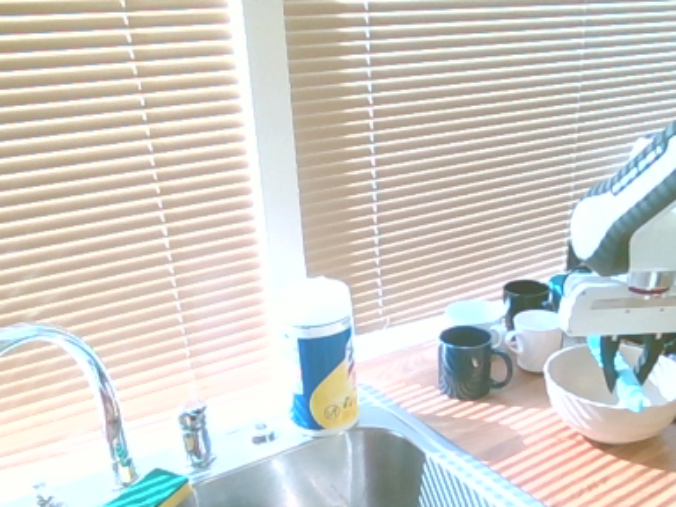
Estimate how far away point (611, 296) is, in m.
0.87
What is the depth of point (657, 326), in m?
0.89
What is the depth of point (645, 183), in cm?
62.9
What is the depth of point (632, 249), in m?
0.70
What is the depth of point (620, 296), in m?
0.87
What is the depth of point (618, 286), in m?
0.86
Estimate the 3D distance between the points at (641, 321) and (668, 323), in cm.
3.4
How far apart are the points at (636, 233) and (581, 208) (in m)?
0.07
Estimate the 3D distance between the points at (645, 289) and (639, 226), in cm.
21.2
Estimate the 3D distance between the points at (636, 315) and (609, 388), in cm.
11.5
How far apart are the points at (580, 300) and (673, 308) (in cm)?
12.1
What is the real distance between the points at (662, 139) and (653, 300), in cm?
32.0
